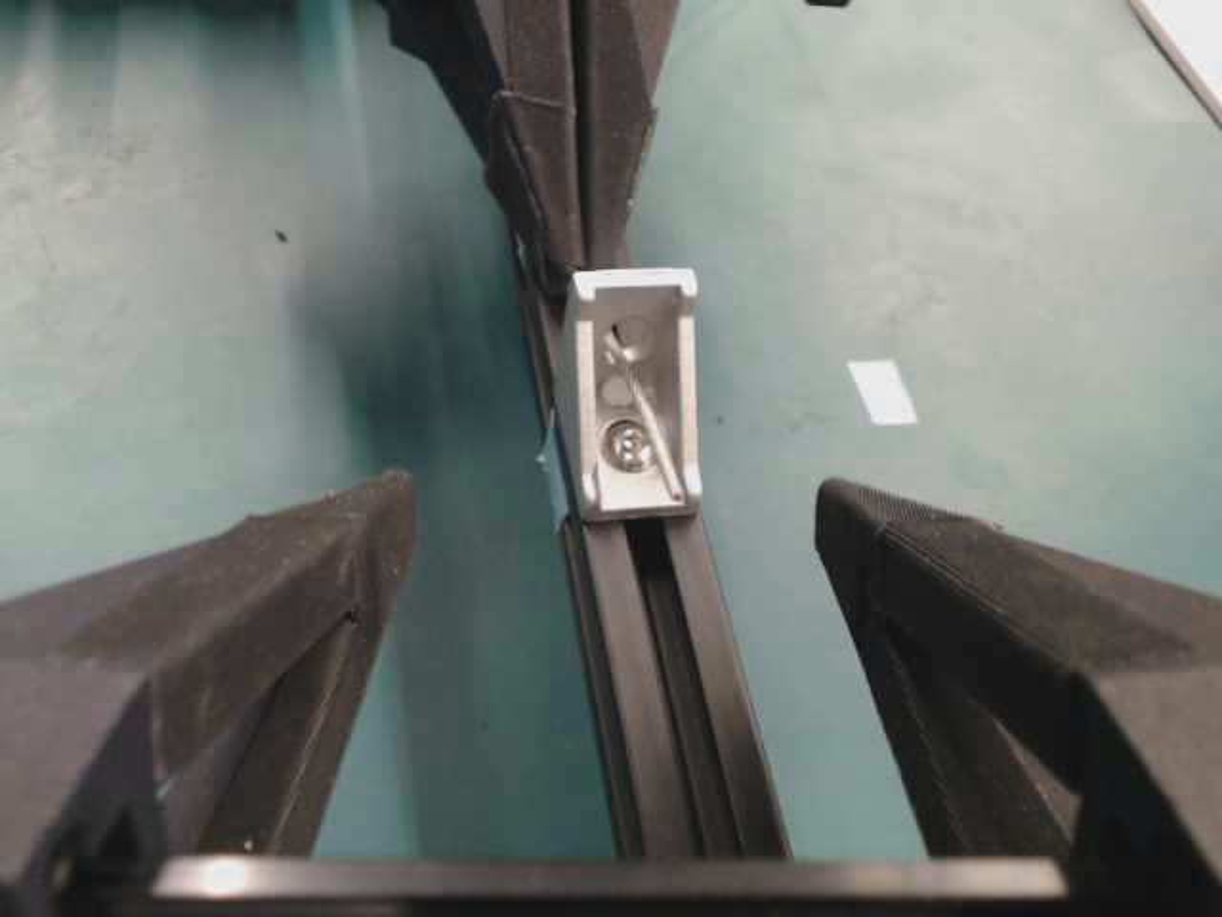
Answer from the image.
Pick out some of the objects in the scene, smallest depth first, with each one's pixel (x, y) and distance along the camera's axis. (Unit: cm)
silver metal bracket: [627, 379]; 19.3 cm
white paper piece: [881, 386]; 26.2 cm

